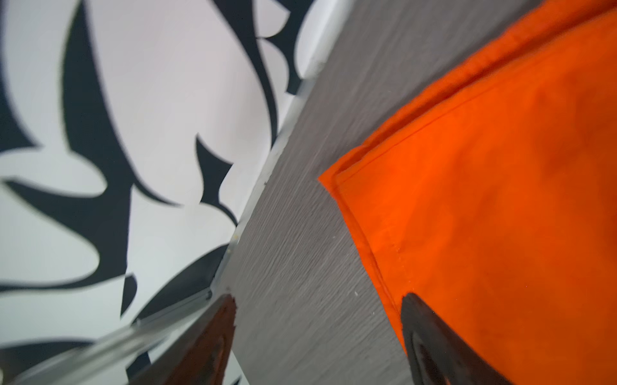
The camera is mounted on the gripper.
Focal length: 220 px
Determine whether the orange hem at (x=368, y=247) is located at a distance greater than 5 in from the camera. (yes/no)

Yes

The point at (x=572, y=367) vs the point at (x=220, y=372): is the first one nearer the camera? (yes/no)

No

What is the depth value of the point at (x=269, y=37) in inches? A rough figure will do. Leave out the unit.

8

please estimate depth for the point at (x=522, y=279)
Report lengths in inches. A rough figure will do. Leave out the unit.

5

Depth-wise, which is further back, the point at (x=236, y=182) or the point at (x=462, y=211)?

point at (x=236, y=182)

How far into the scene is the point at (x=346, y=178), counting from the camera in inches? A rough figure will do. Leave out the unit.

8

how far is the orange hem at (x=368, y=247) from the point at (x=462, y=211) in real life
Report lengths in inches. A rough figure will do. Leave out the unit.

3

The point at (x=572, y=367) to the point at (x=236, y=182), how far in inches? A rough figure will do. Leave out the unit.

13

